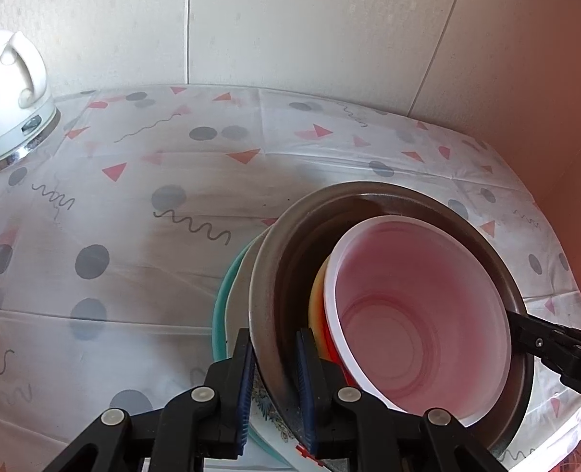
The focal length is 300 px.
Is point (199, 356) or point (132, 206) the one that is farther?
point (132, 206)

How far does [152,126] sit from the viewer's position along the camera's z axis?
0.300m

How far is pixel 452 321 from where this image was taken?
160 millimetres

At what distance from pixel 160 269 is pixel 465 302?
20.7 cm

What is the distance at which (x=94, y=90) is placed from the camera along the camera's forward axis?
0.342m

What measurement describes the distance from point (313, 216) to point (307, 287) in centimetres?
3.7

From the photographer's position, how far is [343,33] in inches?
14.29

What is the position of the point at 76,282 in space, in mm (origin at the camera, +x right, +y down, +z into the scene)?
(-157, 31, 174)

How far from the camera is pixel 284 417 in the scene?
0.303 feet

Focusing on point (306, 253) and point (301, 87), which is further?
point (301, 87)

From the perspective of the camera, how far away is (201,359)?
0.539 ft

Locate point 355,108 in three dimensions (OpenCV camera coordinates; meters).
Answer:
(0.101, -0.196, 0.417)

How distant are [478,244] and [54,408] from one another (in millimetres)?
301

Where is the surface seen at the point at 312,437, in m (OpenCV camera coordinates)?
(0.006, 0.052, 0.064)

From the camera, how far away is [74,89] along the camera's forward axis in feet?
1.080

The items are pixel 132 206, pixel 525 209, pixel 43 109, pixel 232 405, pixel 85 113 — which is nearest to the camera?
pixel 232 405

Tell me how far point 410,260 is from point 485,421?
4.16 inches

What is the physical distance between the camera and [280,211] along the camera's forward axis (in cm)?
25.1

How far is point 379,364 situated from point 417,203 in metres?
0.103

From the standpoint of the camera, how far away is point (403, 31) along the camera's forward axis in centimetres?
36.3

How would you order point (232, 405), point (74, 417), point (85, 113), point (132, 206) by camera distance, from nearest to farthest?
point (232, 405) < point (74, 417) < point (132, 206) < point (85, 113)

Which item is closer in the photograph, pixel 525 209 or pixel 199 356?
pixel 199 356

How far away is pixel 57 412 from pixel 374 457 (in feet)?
0.616
